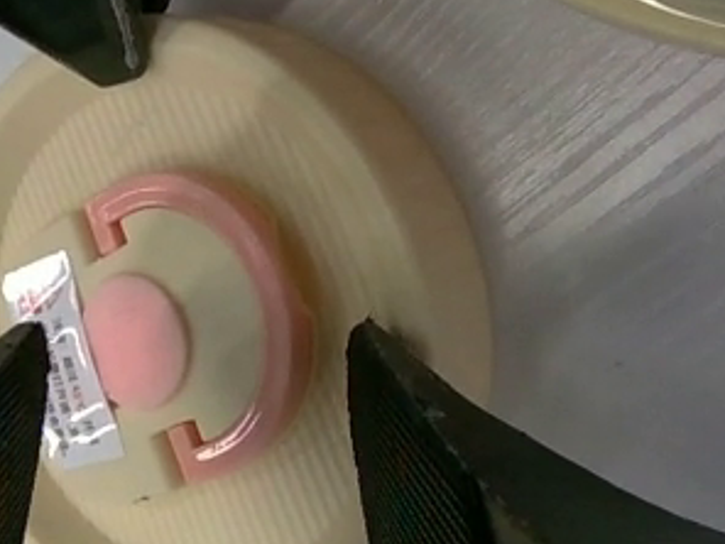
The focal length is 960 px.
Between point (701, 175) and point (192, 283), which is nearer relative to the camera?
point (701, 175)

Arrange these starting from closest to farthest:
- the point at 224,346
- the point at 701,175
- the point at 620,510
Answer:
the point at 620,510 < the point at 701,175 < the point at 224,346

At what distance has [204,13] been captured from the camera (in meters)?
0.174

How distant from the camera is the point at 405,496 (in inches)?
4.27

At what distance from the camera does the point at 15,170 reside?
18.4 centimetres

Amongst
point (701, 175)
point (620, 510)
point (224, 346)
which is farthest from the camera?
point (224, 346)

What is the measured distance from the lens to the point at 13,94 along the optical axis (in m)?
0.177

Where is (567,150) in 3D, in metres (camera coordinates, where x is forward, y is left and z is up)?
(0.147, -0.030, 0.018)

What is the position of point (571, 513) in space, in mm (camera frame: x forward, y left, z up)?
(83, -17, -19)

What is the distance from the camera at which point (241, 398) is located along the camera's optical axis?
0.162 meters

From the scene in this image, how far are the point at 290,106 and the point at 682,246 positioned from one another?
0.061m

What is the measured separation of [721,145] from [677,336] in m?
0.027

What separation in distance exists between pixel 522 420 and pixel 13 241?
0.105 m

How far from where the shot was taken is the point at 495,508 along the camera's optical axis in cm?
8.3

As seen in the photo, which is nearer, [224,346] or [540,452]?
[540,452]

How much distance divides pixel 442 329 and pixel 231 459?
0.146ft

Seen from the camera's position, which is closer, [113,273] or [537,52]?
[537,52]

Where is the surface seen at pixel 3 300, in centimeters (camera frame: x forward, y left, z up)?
(19.0, 7.4, -0.6)

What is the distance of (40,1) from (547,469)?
10.2 centimetres

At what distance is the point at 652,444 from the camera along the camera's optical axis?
148mm

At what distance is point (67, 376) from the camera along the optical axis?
7.05 inches

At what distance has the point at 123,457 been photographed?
175mm

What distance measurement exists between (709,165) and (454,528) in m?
0.073
